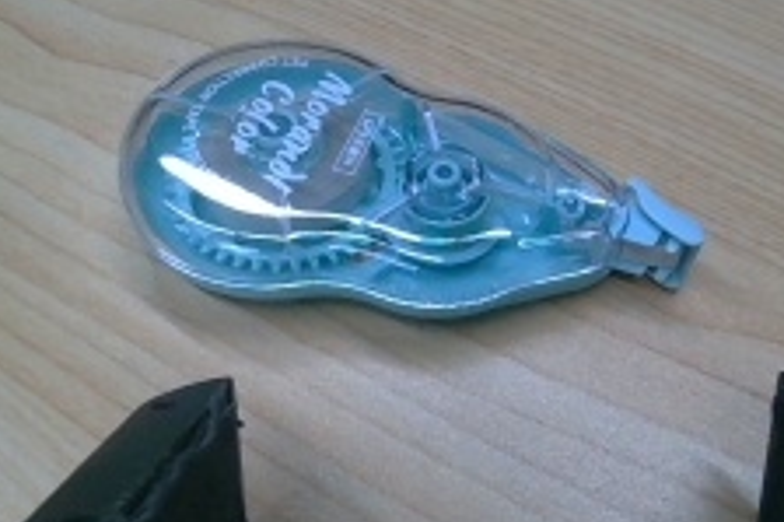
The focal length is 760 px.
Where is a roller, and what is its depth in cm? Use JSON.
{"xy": [376, 183], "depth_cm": 12.0}
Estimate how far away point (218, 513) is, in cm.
8.0
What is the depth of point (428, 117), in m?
0.12
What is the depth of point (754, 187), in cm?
13.6
